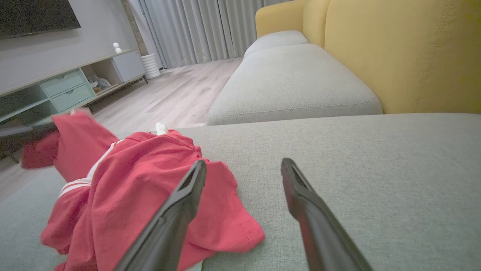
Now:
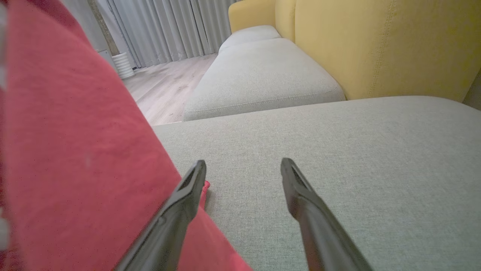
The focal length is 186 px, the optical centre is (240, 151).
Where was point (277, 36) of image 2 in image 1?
[305, 41]
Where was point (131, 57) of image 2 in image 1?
[158, 58]
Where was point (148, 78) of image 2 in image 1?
[174, 79]
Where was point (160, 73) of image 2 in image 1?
[185, 74]
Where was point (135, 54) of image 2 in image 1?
[162, 55]
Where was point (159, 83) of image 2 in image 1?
[183, 84]
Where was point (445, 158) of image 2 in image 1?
out of view
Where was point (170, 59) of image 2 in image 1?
[195, 61]
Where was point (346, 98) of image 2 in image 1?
[384, 110]
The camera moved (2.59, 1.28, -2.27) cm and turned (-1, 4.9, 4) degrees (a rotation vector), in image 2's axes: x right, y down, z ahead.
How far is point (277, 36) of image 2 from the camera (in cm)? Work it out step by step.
In image 1: (305, 41)
Lens distortion: small
Without the rotation = (305, 41) rotated by (1, -4.9, -4) degrees = (280, 36)
Parallax in x = 280 - 277 = 3 px, too small to triangulate
Depth ≈ 158.2 cm
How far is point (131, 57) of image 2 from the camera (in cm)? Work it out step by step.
In image 1: (158, 58)
Lens distortion: small
Without the rotation = (158, 58) rotated by (1, -4.9, -4) degrees = (130, 56)
Parallax in x = 130 - 131 = -1 px, too small to triangulate
Depth ≈ 355.2 cm
